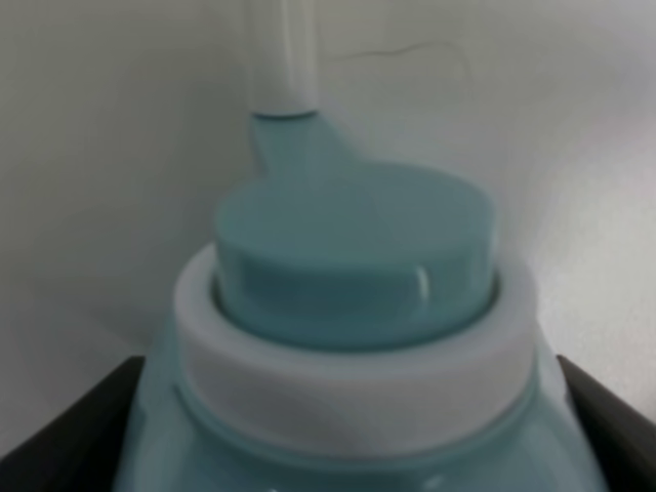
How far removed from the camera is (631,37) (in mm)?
111

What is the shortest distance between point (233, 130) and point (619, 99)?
2.78 inches

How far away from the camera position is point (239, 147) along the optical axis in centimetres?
11.8

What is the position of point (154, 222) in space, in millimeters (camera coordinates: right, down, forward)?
(-34, -5, 121)

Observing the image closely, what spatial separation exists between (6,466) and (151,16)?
0.075 meters

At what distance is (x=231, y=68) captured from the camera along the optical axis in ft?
0.372

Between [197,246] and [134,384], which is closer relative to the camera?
[134,384]

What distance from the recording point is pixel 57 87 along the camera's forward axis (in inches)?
4.47

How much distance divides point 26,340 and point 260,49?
0.246 ft

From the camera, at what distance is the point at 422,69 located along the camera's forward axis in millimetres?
114

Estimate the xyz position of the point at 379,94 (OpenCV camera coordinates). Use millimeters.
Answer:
(9, -28, 115)

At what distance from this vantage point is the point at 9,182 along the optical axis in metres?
0.117

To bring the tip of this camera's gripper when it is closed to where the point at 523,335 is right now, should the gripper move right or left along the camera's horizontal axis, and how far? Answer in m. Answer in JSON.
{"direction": "right", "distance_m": 0.038}

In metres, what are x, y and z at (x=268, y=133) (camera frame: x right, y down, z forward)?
(-0.011, -0.021, 0.113)

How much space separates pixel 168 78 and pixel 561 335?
0.303ft

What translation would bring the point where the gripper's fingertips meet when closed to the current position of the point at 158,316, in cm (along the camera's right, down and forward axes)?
(-3.8, -1.6, 0.9)

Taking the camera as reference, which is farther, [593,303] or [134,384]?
[593,303]

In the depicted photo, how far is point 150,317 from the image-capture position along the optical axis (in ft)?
0.422

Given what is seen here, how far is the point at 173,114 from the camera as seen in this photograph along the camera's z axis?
11.5 centimetres

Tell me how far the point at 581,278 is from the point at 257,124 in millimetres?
70

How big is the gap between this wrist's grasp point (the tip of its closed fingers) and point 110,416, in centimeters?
4.4

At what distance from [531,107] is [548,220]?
22 mm

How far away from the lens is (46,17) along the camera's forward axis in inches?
4.33
